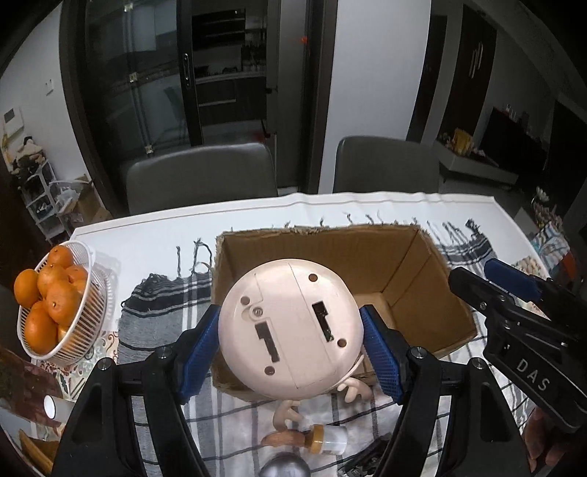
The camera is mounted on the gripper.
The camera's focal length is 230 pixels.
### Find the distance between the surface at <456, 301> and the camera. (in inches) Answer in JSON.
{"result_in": 7.1}

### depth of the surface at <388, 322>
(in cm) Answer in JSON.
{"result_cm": 30.4}

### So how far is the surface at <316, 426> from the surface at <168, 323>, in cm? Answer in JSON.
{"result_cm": 25.2}

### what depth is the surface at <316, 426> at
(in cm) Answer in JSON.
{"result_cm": 19.6}

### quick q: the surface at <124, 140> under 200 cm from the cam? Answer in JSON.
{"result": true}

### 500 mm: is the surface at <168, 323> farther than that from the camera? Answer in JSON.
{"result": false}

